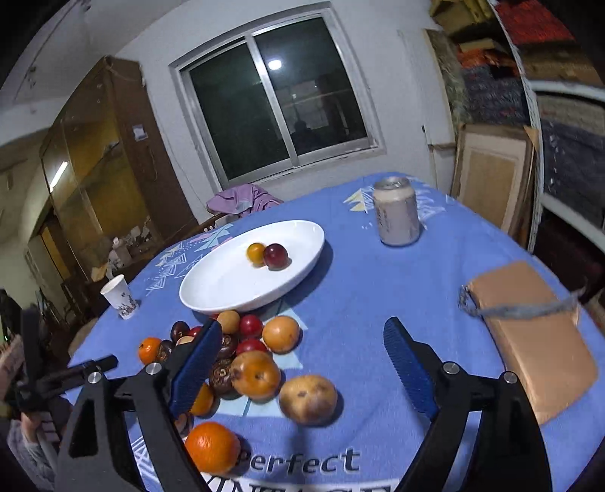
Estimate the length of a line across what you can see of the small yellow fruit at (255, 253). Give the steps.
Actual span ≈ 4.1 cm
Endpoints: (255, 266), (256, 242)
Span in pixels = √((256 − 255)² + (266 − 242)²) = 24 px
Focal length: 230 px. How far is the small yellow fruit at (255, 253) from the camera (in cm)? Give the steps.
Depth = focal length × actual span / span in pixels = 230 × 4.1 / 24 = 39.3 cm
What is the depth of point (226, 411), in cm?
17.9
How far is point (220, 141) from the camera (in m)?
1.444
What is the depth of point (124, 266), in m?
1.148
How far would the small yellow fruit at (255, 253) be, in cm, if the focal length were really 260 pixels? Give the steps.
Depth = focal length × actual span / span in pixels = 260 × 4.1 / 24 = 44.4 cm
